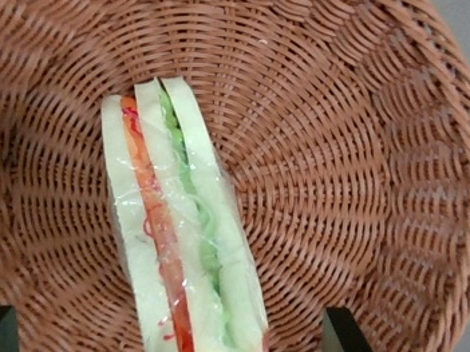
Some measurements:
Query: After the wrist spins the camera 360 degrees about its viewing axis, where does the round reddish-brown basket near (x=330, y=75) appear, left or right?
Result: right
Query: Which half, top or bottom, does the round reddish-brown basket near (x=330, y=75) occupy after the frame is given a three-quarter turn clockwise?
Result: top
